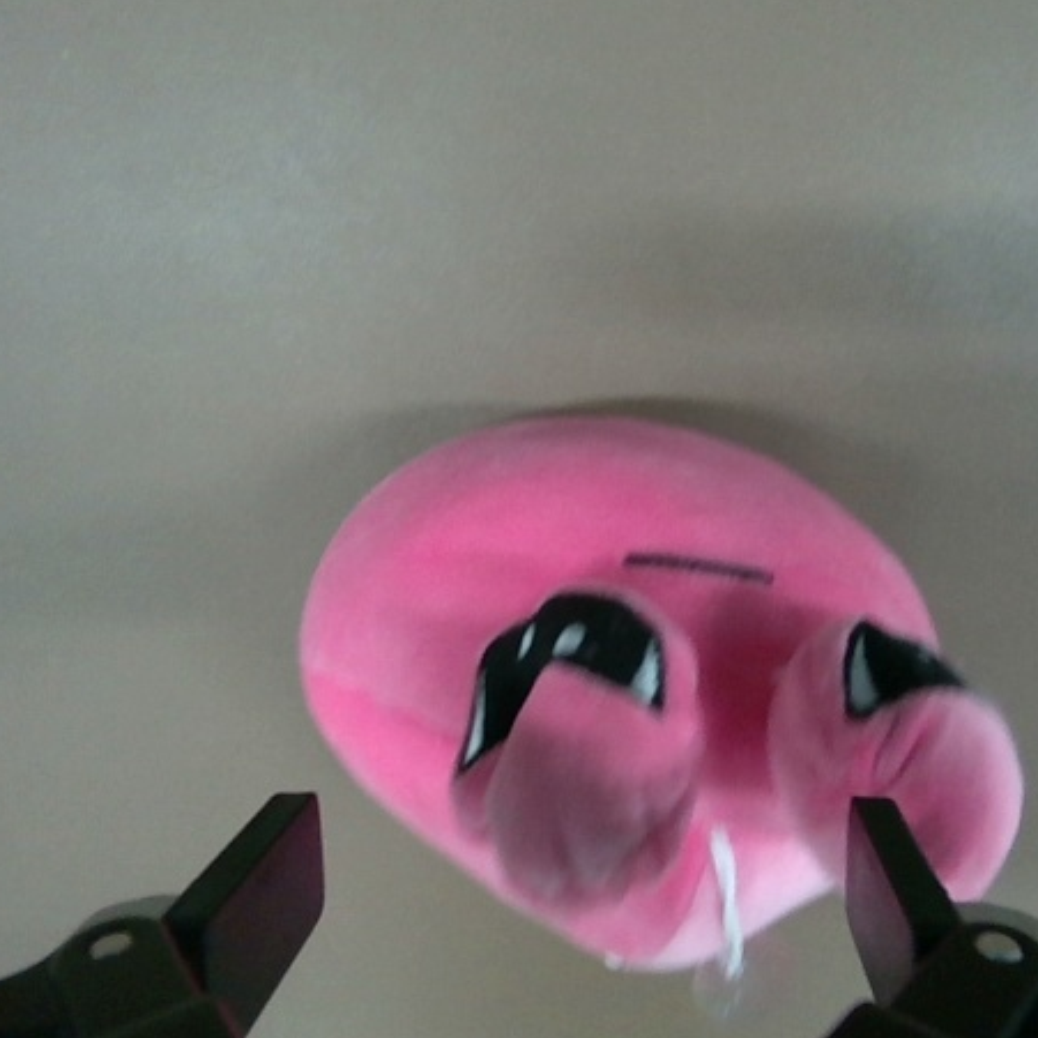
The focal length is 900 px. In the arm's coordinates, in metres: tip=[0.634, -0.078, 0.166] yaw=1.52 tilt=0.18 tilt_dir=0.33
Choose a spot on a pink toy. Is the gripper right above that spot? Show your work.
Pink toy: pixel (611, 652)
Where the gripper would land: (583, 799)
Error right in the picture ≈ 0.007 m
Error up in the picture ≈ 0.021 m
Picture right, in the arm's axes = (cos(yaw), sin(yaw)) = (cos(1.52), sin(1.52)) = (0.051, 0.999)
Picture up, in the arm's axes = (-sin(yaw), cos(yaw)) = (-0.999, 0.051)
Move = error right × picture right + error up × picture up = 0.007 × (0.051, 0.999) + 0.021 × (-0.999, 0.051) = (-0.021, 0.008) m
Target = tip + move = (0.634, -0.078) + (-0.021, 0.008) = (0.613, -0.070) m
Length of the move = √((-0.021)² + 0.008²) = 0.022 m
Lined up (within 0.02 m)? 0.022 ≥ 0.02, so no
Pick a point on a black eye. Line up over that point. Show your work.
Black eye: pixel (887, 668)
Where the gripper would land: (583, 799)
Error right in the picture ≈ 0.065 m
Error up in the picture ≈ 0.020 m
Picture right, in the arm's axes = (cos(yaw), sin(yaw)) = (cos(1.52), sin(1.52)) = (0.051, 0.999)
Picture up, in the arm's axes = (-sin(yaw), cos(yaw)) = (-0.999, 0.051)
Move = error right × picture right + error up × picture up = 0.065 × (0.051, 0.999) + 0.020 × (-0.999, 0.051) = (-0.017, 0.066) m
Target = tip + move = (0.634, -0.078) + (-0.017, 0.066) = (0.617, -0.012) m
Length of the move = √((-0.017)² + 0.066²) = 0.068 m
Lined up before the move (within 0.02 m)? 0.068 ≥ 0.02, so no
